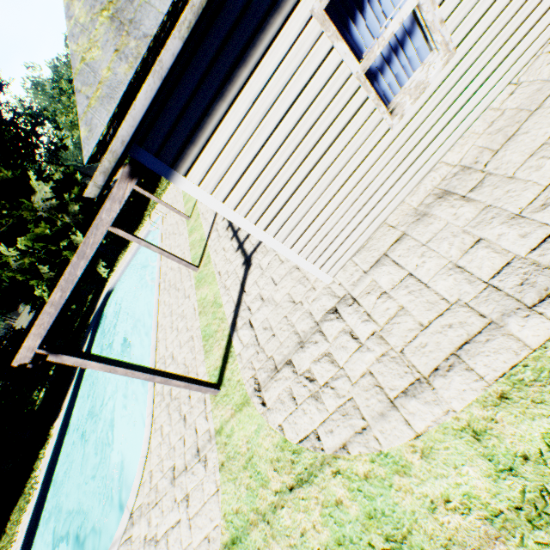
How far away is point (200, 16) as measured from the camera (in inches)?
82.3

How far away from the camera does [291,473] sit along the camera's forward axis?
355 cm

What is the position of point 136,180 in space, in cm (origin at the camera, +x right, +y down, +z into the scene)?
(-158, -107, 314)

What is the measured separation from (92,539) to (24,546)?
2.41 metres

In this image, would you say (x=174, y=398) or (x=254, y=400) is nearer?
(x=254, y=400)

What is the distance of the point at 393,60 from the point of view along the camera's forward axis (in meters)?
3.41

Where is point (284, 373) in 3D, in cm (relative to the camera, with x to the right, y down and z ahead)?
(14, 157, 439)

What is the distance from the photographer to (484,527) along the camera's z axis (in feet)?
7.05

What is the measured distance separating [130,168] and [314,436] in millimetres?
3916

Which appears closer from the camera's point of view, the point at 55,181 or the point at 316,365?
the point at 316,365

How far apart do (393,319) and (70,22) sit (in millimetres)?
4511

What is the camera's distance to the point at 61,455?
13531 mm

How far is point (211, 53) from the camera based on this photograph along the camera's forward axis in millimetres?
2535

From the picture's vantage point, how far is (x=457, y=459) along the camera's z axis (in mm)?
2434

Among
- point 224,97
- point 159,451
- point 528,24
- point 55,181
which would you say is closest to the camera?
point 224,97

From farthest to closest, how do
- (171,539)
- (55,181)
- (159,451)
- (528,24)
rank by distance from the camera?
1. (55,181)
2. (159,451)
3. (171,539)
4. (528,24)

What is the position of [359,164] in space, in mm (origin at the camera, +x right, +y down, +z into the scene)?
(1101, -1436, 3576)

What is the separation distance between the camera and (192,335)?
748 cm

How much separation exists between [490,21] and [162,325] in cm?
1014

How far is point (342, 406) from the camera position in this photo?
3.43 metres

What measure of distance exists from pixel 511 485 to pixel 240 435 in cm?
354

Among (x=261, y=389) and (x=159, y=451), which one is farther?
(x=159, y=451)

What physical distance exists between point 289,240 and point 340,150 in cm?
130
